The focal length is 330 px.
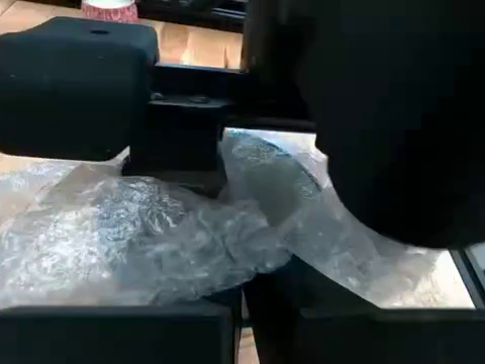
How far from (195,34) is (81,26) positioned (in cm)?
29.4

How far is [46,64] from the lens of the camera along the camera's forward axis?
0.063 meters

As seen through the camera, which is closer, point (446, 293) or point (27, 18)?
point (446, 293)

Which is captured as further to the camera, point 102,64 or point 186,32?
point 186,32

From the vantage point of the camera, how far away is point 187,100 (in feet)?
0.306

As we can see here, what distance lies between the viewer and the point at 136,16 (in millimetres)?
324

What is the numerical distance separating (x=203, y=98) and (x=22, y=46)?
0.152 feet

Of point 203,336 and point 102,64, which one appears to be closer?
point 203,336

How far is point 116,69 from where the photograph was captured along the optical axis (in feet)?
0.225

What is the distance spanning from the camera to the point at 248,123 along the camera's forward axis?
9.7cm

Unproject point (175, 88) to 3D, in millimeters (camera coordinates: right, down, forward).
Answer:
(-20, -27, 94)

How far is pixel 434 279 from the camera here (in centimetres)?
21.4

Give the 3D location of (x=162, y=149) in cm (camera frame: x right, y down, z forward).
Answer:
(-2.4, -1.0, 9.5)

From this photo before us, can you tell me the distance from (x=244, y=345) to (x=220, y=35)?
306 millimetres

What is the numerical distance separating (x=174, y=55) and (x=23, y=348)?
0.319 meters

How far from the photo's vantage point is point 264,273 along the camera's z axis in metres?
0.076

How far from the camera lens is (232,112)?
0.096 m
